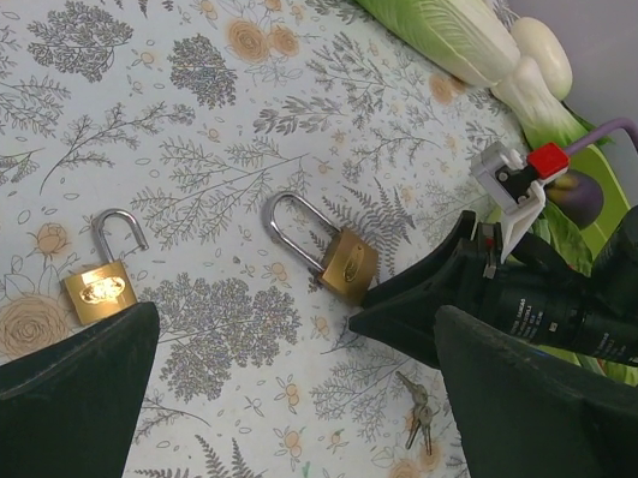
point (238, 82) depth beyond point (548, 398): 0.31 meters.
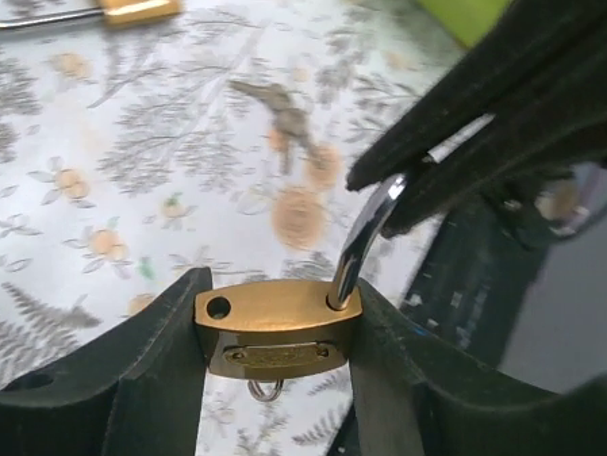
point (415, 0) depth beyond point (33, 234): 0.18 meters.
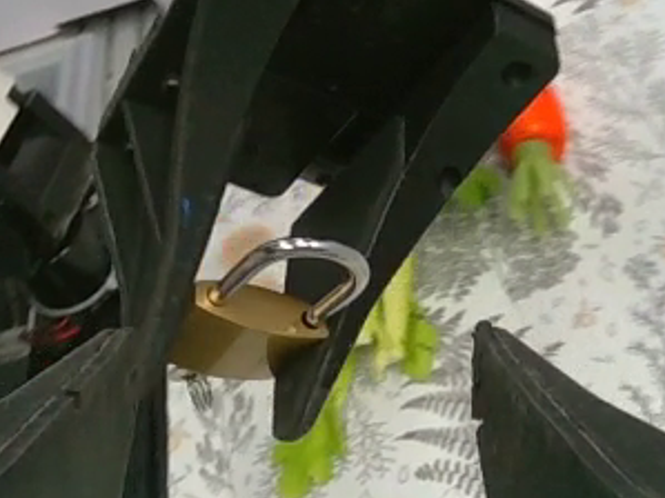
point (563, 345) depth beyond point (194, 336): 0.25 meters.
